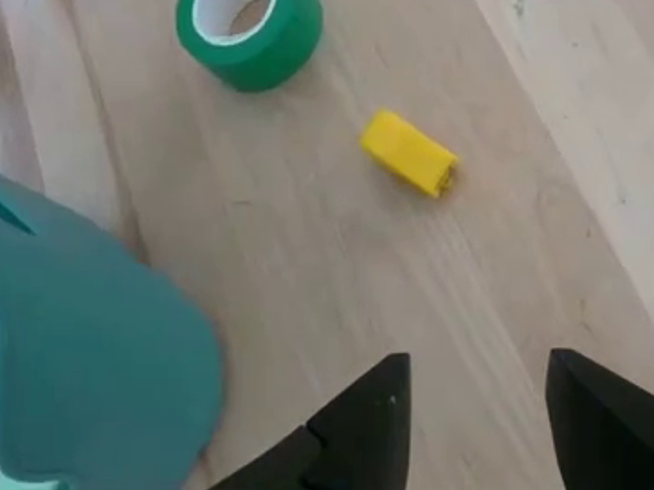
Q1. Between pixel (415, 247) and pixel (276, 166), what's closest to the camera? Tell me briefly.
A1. Of pixel (415, 247) and pixel (276, 166), the camera is closer to pixel (415, 247).

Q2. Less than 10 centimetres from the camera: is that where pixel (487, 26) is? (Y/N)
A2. N.

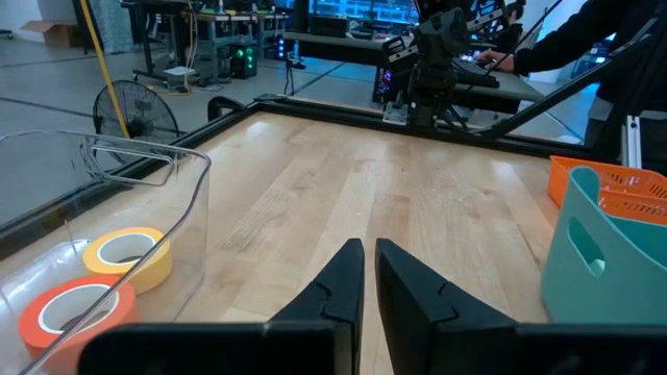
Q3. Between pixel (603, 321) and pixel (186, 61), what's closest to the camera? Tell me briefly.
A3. Of pixel (603, 321) and pixel (186, 61), the camera is closer to pixel (603, 321).

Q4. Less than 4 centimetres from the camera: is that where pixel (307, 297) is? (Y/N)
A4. N.

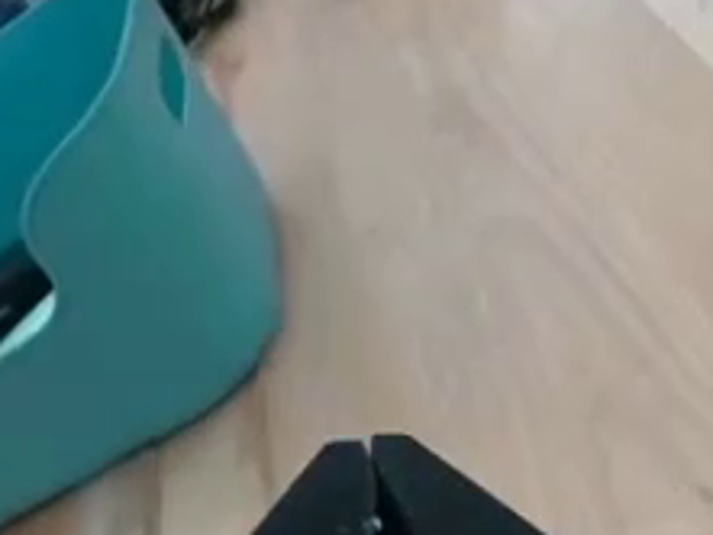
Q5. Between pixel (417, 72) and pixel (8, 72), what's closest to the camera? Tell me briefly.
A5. Of pixel (417, 72) and pixel (8, 72), the camera is closer to pixel (417, 72).

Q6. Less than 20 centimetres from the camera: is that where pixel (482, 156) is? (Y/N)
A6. N.

